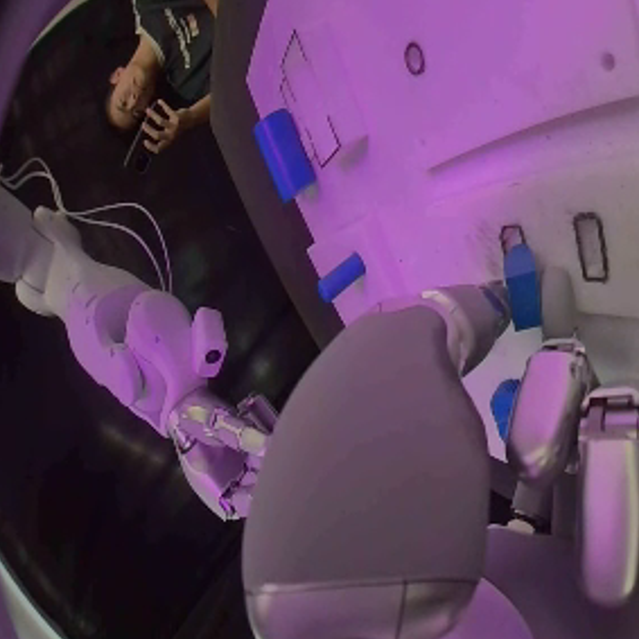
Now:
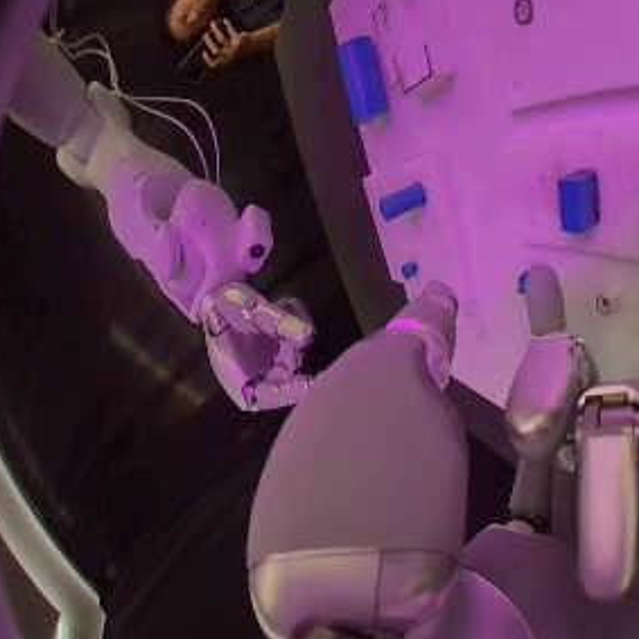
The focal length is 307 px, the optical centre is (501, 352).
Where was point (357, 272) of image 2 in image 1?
[323, 333]
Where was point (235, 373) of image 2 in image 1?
[211, 486]
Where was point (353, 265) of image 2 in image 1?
[318, 326]
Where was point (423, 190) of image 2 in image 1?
[361, 261]
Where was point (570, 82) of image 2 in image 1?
[476, 131]
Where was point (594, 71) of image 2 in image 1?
[500, 113]
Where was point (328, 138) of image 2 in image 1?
[272, 208]
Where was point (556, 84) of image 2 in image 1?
[463, 136]
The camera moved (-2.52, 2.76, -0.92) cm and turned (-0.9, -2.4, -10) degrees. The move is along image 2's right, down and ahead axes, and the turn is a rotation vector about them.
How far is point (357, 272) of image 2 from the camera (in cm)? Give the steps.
Match in image 1: (323, 333)
Lens distortion: too large to triangulate
Depth by eye: about 50.7 cm
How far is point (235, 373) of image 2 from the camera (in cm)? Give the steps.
Match in image 1: (211, 486)
Lens distortion: too large to triangulate
Depth by eye: about 19.9 cm
